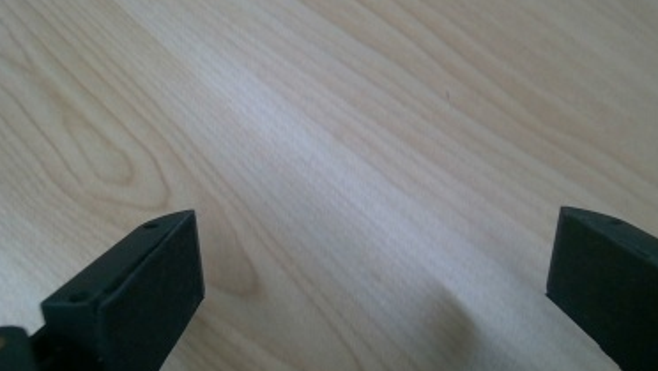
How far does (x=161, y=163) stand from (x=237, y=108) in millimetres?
31

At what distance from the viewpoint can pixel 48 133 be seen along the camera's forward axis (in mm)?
118

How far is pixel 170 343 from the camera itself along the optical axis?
75mm

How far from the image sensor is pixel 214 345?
99mm

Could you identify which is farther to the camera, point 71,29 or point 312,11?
point 312,11

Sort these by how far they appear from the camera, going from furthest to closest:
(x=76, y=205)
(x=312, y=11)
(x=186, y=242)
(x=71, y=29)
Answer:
(x=312, y=11) > (x=71, y=29) > (x=76, y=205) > (x=186, y=242)

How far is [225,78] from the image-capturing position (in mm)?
138

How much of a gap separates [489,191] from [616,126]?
75mm

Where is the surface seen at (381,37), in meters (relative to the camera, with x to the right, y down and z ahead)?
(0.022, -0.061, 0.160)

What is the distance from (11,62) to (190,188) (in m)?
0.074

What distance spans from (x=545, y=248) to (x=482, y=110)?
0.057m

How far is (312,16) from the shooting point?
15.9cm

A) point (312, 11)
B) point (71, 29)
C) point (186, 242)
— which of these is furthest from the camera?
point (312, 11)

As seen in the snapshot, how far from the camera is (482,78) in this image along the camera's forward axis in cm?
15.8

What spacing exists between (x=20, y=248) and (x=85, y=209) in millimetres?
18

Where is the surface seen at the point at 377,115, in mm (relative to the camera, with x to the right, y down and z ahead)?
(18, -25, 141)

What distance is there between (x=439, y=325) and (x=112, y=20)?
15.3 cm

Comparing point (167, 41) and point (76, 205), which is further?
point (167, 41)

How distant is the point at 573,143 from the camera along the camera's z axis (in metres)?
0.150

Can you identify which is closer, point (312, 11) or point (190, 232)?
point (190, 232)

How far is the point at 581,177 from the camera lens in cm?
14.2

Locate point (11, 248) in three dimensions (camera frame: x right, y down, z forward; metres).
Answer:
(-0.083, 0.017, 0.102)

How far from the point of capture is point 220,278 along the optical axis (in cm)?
10.7
